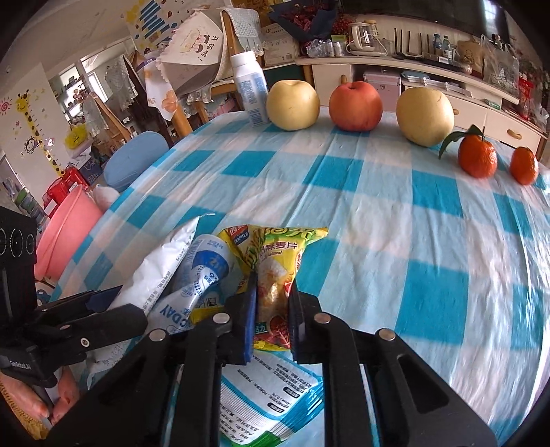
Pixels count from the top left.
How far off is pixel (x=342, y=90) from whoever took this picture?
22.0 centimeters.

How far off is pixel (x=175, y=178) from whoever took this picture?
28.8 centimeters.

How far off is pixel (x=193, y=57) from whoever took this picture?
82.5 centimeters.

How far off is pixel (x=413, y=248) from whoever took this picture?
13.2 centimeters.

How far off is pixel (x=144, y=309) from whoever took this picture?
9.4 centimeters.

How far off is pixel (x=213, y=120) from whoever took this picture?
43.2 centimeters.

